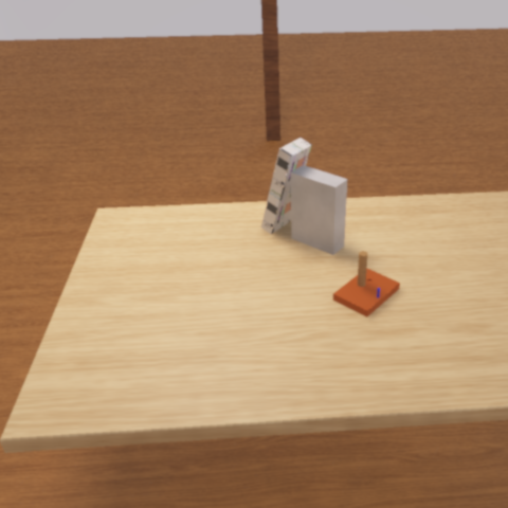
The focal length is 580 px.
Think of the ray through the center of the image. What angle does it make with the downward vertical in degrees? 56
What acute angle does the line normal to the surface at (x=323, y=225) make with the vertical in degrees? 90
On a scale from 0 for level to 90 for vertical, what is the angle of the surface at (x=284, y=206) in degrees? 74
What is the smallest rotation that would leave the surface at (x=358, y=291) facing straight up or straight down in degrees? 1
